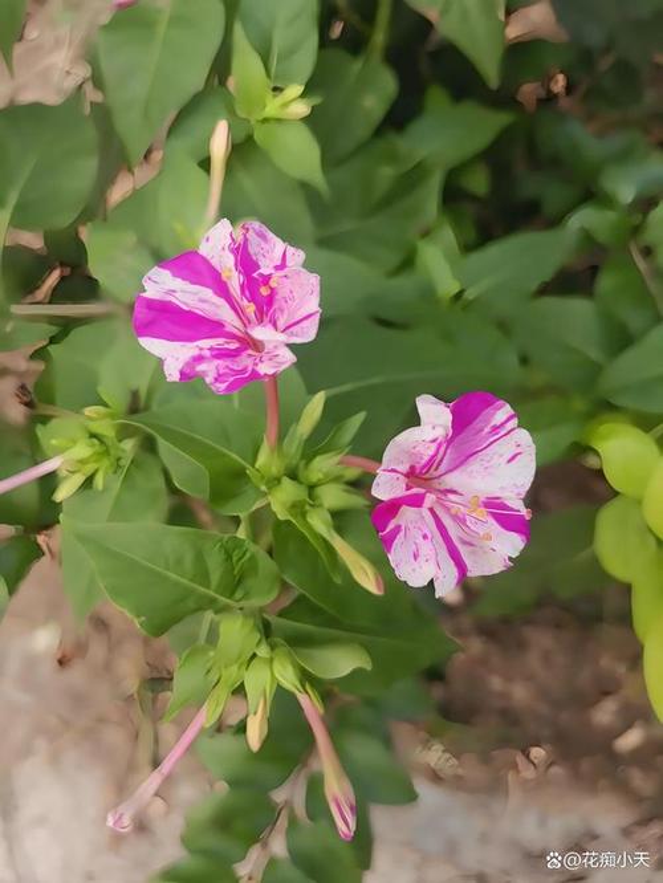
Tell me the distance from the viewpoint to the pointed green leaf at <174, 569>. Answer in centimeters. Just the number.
24
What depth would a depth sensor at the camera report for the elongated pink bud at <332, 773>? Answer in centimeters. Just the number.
25
